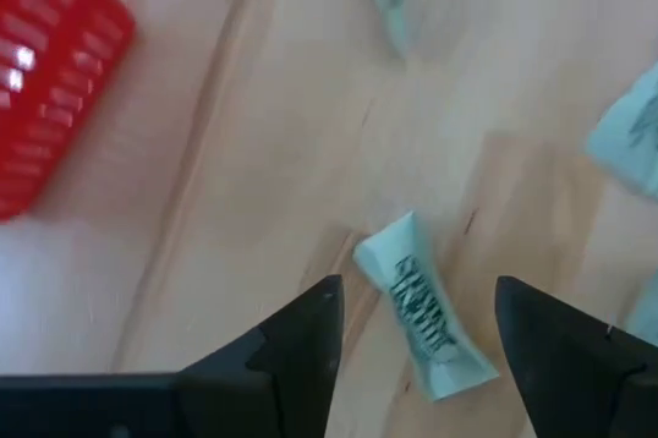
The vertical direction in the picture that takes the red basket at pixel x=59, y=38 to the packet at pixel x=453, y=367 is down.
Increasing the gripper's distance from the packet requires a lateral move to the left.
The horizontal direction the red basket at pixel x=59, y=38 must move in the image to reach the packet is right.
